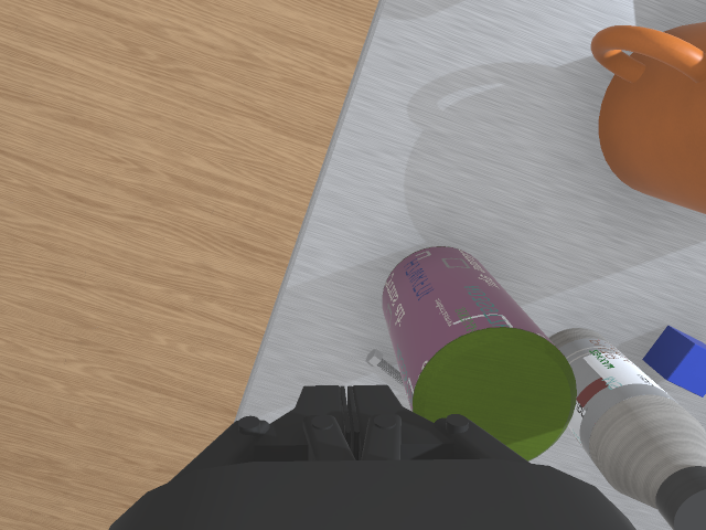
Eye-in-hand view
what depth is the mug at (684,112) at
(Unit: centimetres) A rough figure will do. -> ~24 centimetres
depth of the cube at (685,361)
(Unit: centimetres) A rough figure will do. -> ~33 centimetres
Give me the range from the camera to the can at (475,351). (Unit: centimetres) A rough figure will do. -> ~22 centimetres
Give me the range from the camera to the spot at pixel (38,59). (Unit: centimetres) A rough figure will do. -> ~107 centimetres
What's the distance from my viewpoint to the bottle at (645,438) in centimetres? A rough figure will do. -> ~26 centimetres
